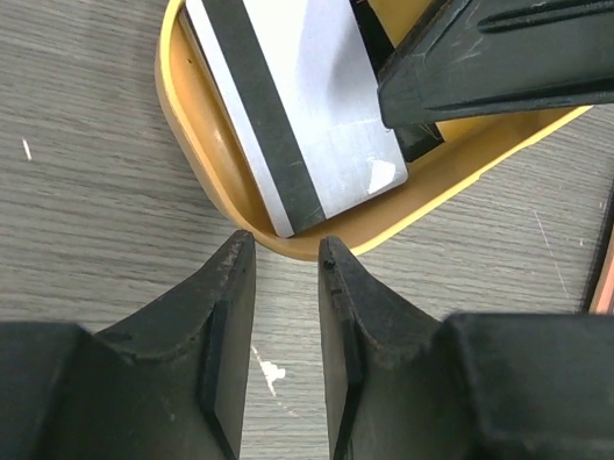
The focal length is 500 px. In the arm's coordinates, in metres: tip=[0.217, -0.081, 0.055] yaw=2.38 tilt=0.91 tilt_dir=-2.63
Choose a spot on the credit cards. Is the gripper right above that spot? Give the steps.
Credit cards: at (300, 100)
Going straight down, the gripper lands at: (272, 240)
Error right in the image ≈ 0.012 m
Error up in the image ≈ 0.046 m
Image right, in the arm's axes = (cos(yaw), sin(yaw)) = (cos(2.38), sin(2.38)) = (-0.724, 0.690)
Image up, in the arm's axes = (-sin(yaw), cos(yaw)) = (-0.690, -0.724)
Move = error right * image right + error up * image up = 0.012 * (-0.724, 0.690) + 0.046 * (-0.690, -0.724) = (-0.040, -0.025) m
Goal = tip + move = (0.217, -0.081) + (-0.040, -0.025) = (0.177, -0.106) m
Distance to move = sqrt((-0.040)^2 + (-0.025)^2) = 0.047 m
Lined up (within 0.02 m)? 0.047 >= 0.02, so no
